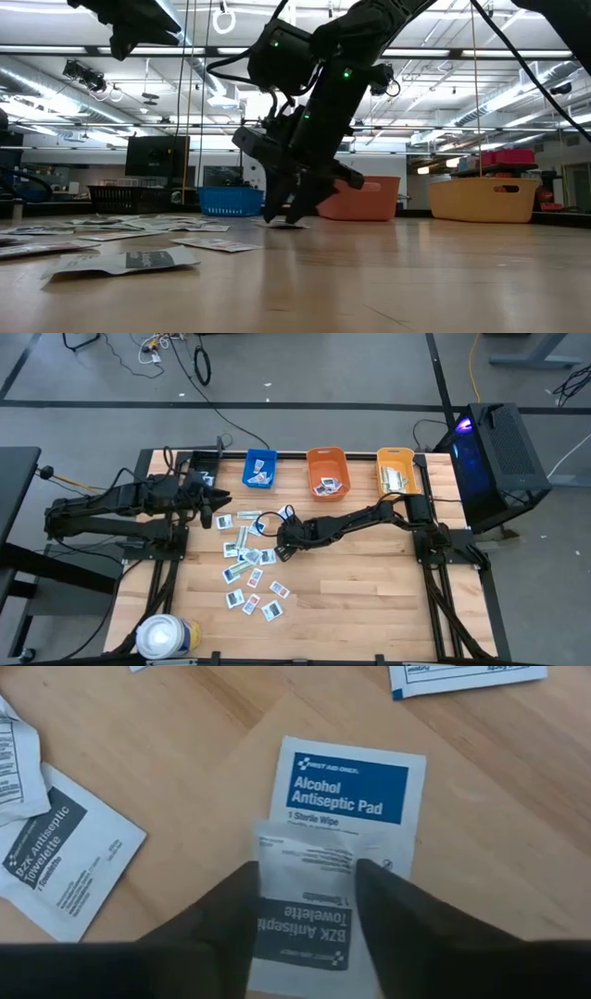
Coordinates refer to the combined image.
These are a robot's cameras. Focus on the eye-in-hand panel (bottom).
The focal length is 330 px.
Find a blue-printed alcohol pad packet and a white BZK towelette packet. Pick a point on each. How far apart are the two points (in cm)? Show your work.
Blue-printed alcohol pad packet: pixel (355, 796), depth ≈ 11.4 cm
White BZK towelette packet: pixel (307, 901), depth ≈ 11.2 cm
Difference across the image ≈ 3.9 cm
Depth difference = 11.4 - 11.2 = 0.2 cm
Distance = sqrt(difference across the image^2 + depth difference^2) = sqrt(3.9^2 + 0.2^2) = 3.9 cm
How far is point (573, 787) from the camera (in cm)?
10.4
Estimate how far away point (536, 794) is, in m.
0.106
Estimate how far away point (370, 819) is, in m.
0.112
